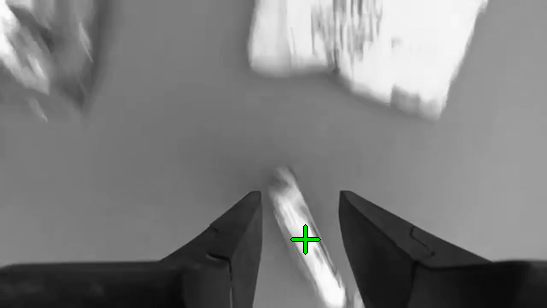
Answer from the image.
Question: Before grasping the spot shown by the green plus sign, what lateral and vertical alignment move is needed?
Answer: 0.2 centimetres right / 2.0 centimetres down

